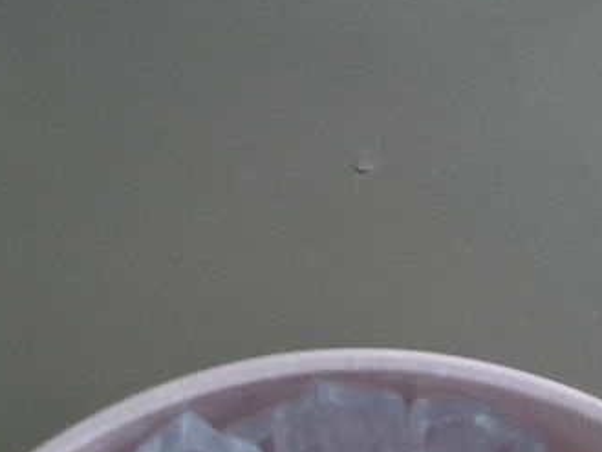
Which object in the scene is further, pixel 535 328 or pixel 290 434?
pixel 535 328

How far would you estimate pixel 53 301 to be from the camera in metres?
0.248

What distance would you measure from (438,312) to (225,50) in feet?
0.326

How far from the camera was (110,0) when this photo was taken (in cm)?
25.2

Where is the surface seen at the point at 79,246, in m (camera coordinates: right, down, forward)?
(-0.065, 0.006, 0.248)

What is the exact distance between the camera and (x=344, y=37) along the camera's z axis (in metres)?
0.252

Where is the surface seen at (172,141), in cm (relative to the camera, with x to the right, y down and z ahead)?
(-3.8, -2.5, 25.0)

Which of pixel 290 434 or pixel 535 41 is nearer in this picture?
pixel 290 434

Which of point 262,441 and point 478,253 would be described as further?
point 478,253

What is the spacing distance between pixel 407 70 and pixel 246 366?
0.432 feet

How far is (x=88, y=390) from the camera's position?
246mm

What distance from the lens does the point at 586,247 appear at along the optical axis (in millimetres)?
250

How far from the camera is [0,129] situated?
250 millimetres

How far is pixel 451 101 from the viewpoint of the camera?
0.825ft

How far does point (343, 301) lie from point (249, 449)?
0.258ft

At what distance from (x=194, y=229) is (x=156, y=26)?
63 millimetres

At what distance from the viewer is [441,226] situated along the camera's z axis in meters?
0.250

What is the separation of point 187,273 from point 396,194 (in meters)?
0.065

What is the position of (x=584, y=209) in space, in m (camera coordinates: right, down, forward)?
(0.083, -0.005, 0.251)

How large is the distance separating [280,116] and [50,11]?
78 mm

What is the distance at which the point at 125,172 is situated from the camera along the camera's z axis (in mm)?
250
